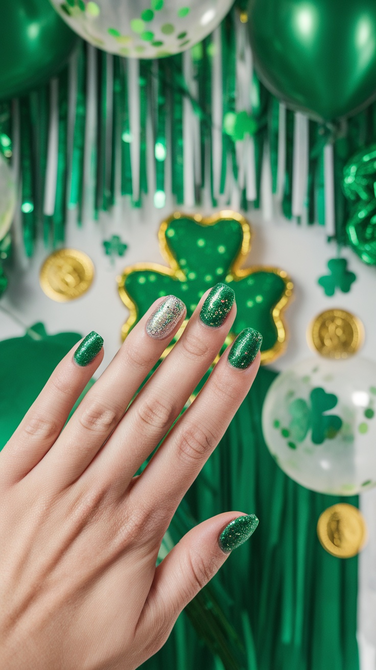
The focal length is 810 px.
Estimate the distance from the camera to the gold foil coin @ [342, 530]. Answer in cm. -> approximately 57.1 centimetres
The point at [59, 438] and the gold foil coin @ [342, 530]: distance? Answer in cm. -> approximately 23.9 centimetres
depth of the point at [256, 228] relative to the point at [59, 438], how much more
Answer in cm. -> approximately 17.2 centimetres
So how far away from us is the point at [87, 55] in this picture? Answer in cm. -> approximately 61.8 centimetres
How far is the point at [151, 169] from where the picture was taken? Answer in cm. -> approximately 61.9 centimetres
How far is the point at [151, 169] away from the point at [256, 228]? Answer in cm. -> approximately 9.3 centimetres
